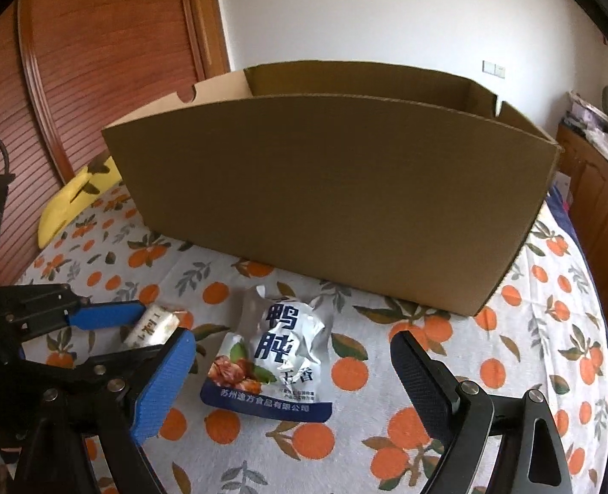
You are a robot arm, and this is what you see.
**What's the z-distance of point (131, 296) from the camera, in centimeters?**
18.3 cm

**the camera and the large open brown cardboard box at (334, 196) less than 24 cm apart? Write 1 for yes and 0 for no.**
1

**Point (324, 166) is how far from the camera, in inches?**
4.6 in

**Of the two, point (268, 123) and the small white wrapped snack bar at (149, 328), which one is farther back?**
the small white wrapped snack bar at (149, 328)

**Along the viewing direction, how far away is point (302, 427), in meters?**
0.112 m

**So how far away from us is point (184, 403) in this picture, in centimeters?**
12.2 cm

